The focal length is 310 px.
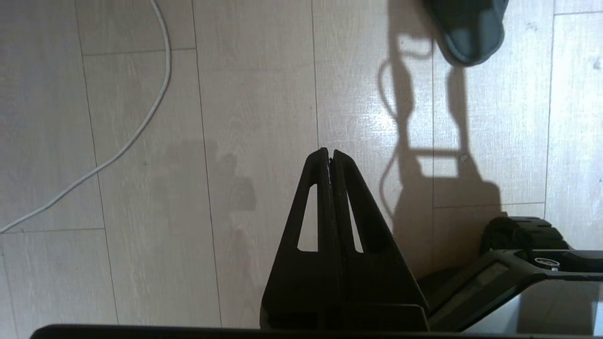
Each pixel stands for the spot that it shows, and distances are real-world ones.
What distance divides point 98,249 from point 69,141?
202 mm

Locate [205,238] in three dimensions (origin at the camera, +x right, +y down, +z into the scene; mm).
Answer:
(-176, 120, 551)

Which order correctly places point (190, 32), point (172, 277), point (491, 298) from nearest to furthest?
1. point (491, 298)
2. point (190, 32)
3. point (172, 277)

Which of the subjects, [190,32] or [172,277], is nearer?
[190,32]

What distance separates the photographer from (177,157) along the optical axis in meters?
0.53

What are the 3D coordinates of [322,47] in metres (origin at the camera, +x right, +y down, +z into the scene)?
(0.032, -0.207, 0.507)

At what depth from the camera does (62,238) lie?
561 mm

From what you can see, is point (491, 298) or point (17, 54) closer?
point (491, 298)

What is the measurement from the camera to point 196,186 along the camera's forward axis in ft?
1.77

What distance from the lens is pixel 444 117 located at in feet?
1.70

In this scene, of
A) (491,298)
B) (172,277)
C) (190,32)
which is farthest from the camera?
(172,277)

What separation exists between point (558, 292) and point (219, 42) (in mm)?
555

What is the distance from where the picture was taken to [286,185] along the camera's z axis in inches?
21.14

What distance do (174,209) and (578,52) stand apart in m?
0.73

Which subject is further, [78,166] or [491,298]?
[78,166]

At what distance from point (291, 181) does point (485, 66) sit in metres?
0.38

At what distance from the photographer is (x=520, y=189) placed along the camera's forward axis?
0.53m

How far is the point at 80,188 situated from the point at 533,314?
68.5 centimetres

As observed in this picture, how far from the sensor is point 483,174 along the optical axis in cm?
53.0

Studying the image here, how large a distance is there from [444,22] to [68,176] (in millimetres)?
690

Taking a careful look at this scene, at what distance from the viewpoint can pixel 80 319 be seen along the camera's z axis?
58.0 centimetres

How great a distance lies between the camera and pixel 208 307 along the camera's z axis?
0.57 meters

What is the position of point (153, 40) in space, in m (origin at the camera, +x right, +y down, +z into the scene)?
(-0.250, -0.221, 0.508)
